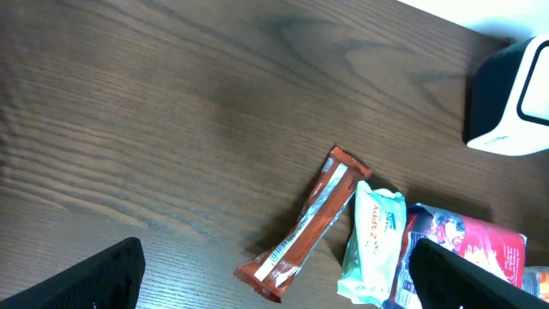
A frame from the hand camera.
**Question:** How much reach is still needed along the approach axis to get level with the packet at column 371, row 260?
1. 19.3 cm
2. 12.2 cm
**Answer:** 2. 12.2 cm

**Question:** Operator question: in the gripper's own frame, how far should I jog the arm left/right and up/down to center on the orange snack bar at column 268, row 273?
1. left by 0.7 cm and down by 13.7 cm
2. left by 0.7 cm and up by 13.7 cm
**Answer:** 1. left by 0.7 cm and down by 13.7 cm

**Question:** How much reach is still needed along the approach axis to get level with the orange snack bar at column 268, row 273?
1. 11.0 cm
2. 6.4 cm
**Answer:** 1. 11.0 cm

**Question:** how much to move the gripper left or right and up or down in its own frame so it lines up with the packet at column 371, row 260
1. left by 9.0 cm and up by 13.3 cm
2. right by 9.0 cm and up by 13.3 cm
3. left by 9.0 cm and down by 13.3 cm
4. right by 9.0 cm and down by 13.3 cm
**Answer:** 4. right by 9.0 cm and down by 13.3 cm

